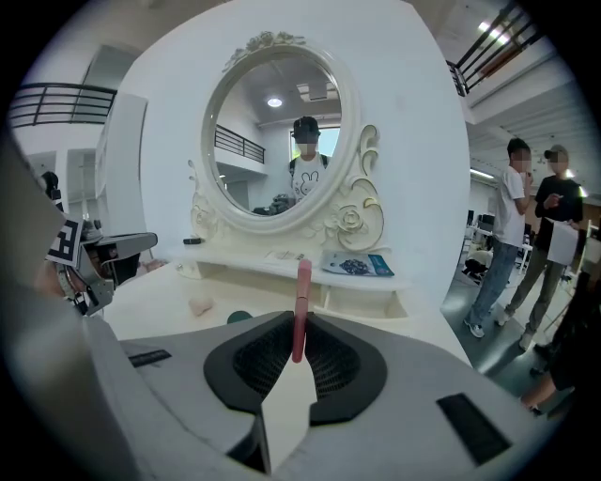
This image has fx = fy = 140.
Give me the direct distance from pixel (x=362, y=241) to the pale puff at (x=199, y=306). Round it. 0.41 metres.
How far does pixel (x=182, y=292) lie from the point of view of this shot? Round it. 0.33 metres.
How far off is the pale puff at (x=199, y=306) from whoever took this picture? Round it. 0.26 metres.
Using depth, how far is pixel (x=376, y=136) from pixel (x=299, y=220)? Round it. 0.28 metres.
